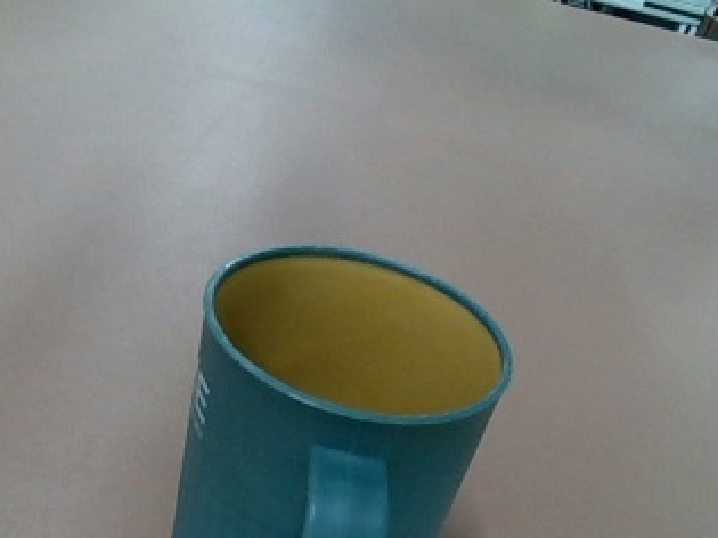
Input: What's the distance to the spot at pixel (x=21, y=44) from the camera position? I need it in centimetres. Answer in a sentence.
Output: Its depth is about 67.0 cm.
Input: Point to the cup, then give the depth in centimetres. If it isn't there, say 'None'.
Output: (x=336, y=477), 18.9 cm
Input: For this image, is the spot at pixel (x=684, y=338) less than 70 cm away from the camera? True or false?
Output: true
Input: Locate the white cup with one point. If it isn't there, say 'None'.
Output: None
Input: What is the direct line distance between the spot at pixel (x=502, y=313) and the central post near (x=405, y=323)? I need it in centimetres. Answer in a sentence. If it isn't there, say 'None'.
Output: None
